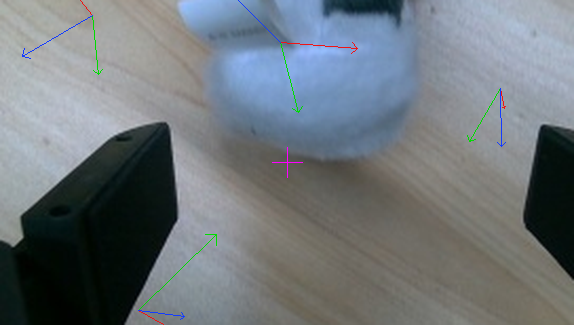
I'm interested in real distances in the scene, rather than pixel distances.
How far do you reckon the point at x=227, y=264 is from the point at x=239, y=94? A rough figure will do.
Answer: about 7 centimeters
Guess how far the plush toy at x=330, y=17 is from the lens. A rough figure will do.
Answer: about 9 centimeters
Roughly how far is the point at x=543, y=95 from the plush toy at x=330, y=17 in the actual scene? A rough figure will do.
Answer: about 9 centimeters
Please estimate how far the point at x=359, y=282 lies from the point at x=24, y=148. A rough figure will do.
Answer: about 12 centimeters
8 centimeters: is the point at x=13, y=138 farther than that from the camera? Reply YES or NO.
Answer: YES
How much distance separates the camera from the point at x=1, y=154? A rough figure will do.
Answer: about 15 centimeters
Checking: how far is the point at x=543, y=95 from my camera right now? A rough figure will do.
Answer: about 14 centimeters
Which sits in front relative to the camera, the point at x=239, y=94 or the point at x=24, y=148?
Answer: the point at x=239, y=94
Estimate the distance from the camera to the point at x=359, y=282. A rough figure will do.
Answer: about 15 centimeters
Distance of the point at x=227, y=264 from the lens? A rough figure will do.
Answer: about 15 centimeters
